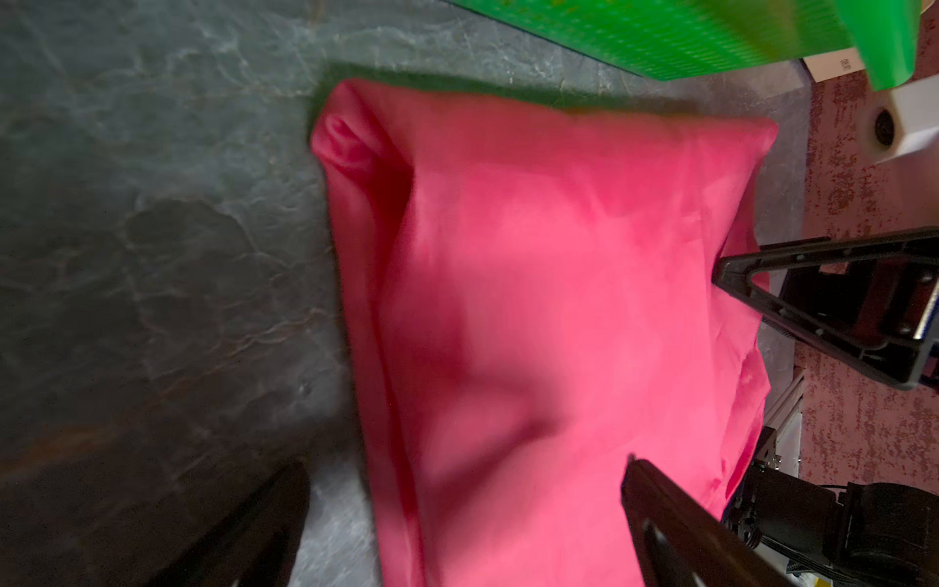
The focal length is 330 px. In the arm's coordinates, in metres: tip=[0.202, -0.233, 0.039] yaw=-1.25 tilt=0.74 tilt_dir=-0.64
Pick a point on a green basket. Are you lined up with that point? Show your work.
Green basket: pixel (666, 39)
Where the gripper would land if it went straight down: (459, 471)
Gap right in the picture ≈ 0.096 m
Gap up in the picture ≈ 0.143 m
Picture right, in the arm's axes = (cos(yaw), sin(yaw)) = (cos(-1.25), sin(-1.25)) = (0.315, -0.949)
Picture up, in the arm's axes = (-sin(yaw), cos(yaw)) = (0.949, 0.315)
Move = gap right × picture right + gap up × picture up = 0.096 × (0.315, -0.949) + 0.143 × (0.949, 0.315) = (0.166, -0.046) m
Goal = tip + move = (0.202, -0.233) + (0.166, -0.046) = (0.368, -0.279) m
Distance to move = √(0.166² + (-0.046)²) = 0.172 m
Lined up (within 0.02 m)? 0.172 ≥ 0.02, so no
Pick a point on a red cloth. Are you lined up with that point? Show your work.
Red cloth: pixel (552, 347)
Where the gripper would land if it went straight down: (459, 471)
Gap right in the picture ≈ 0.033 m
Gap up in the picture ≈ 0.031 m
Picture right, in the arm's axes = (cos(yaw), sin(yaw)) = (cos(-1.25), sin(-1.25)) = (0.315, -0.949)
Picture up, in the arm's axes = (-sin(yaw), cos(yaw)) = (0.949, 0.315)
Move = gap right × picture right + gap up × picture up = 0.033 × (0.315, -0.949) + 0.031 × (0.949, 0.315) = (0.040, -0.022) m
Goal = tip + move = (0.202, -0.233) + (0.040, -0.022) = (0.242, -0.255) m
Distance to move = √(0.040² + (-0.022)²) = 0.046 m
Lined up (within 0.02 m)? 0.046 ≥ 0.02, so no
